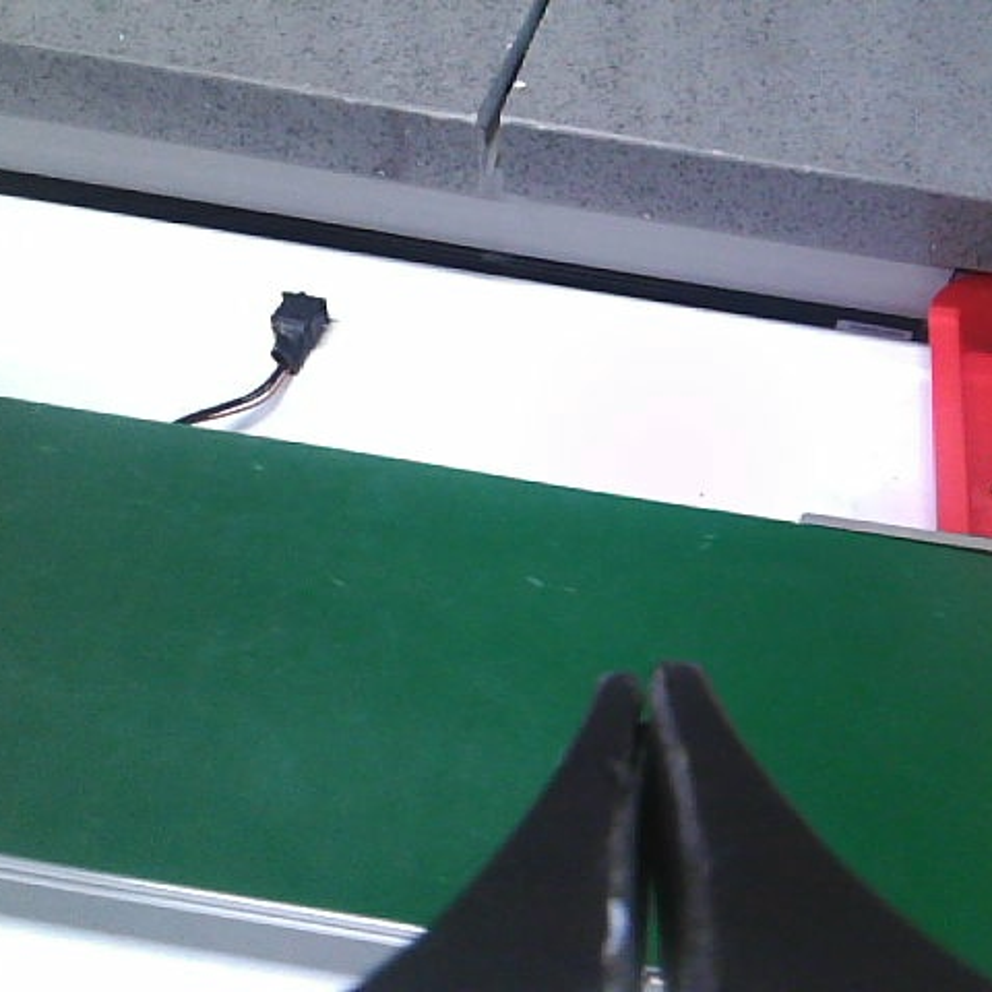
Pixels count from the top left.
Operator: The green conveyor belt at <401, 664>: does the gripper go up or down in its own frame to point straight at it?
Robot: down
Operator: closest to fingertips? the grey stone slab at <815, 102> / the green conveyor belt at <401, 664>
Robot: green conveyor belt
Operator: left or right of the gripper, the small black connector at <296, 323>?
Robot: left
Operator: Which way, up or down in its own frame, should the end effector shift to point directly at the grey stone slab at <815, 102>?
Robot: up
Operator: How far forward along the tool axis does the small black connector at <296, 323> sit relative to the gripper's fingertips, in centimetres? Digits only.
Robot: 37
